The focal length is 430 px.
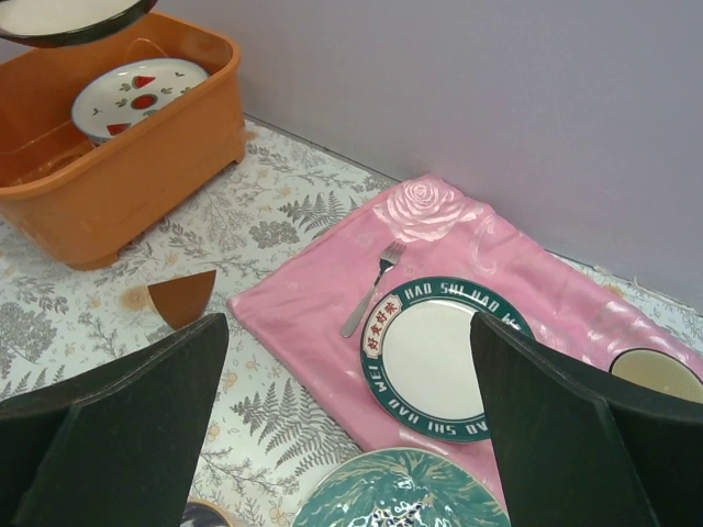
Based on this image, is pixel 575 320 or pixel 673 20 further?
pixel 575 320

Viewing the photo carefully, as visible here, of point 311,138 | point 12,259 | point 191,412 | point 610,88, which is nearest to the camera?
point 191,412

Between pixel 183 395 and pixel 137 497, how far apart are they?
27 mm

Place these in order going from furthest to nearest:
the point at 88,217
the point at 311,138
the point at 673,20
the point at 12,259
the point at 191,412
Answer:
the point at 311,138
the point at 12,259
the point at 88,217
the point at 673,20
the point at 191,412

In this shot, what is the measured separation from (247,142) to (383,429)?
0.53 meters

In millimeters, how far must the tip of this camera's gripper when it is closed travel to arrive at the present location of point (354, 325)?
376

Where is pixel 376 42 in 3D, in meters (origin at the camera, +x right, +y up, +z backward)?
(0.032, 0.295, -0.559)

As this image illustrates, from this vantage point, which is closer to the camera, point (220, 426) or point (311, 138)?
point (220, 426)

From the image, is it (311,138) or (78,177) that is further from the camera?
(311,138)

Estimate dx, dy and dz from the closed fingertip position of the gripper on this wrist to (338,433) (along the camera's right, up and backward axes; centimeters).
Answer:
(-1.2, -15.4, -30.3)

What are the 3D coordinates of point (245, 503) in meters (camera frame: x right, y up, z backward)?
(-0.103, -0.228, -0.414)

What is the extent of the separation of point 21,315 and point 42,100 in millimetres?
327

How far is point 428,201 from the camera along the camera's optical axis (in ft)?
2.04

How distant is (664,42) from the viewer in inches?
15.42

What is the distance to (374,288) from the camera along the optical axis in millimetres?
554

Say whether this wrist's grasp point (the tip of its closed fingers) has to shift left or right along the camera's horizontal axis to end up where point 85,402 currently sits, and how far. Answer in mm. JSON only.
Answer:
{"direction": "left", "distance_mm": 45}

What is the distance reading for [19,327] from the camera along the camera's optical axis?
52.9 cm

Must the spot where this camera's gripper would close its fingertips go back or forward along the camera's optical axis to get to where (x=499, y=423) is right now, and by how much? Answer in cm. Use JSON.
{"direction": "back", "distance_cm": 2.9}

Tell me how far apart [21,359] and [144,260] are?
0.18 m

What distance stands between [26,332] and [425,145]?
577 millimetres

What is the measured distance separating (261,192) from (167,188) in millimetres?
137

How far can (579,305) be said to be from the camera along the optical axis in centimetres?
51.7

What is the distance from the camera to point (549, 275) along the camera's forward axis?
1.772 ft

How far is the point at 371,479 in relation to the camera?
41.0 cm

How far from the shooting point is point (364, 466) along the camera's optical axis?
1.353 feet

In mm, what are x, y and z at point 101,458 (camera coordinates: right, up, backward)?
(-44, -33, -75)

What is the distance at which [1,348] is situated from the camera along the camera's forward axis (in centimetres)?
51.4
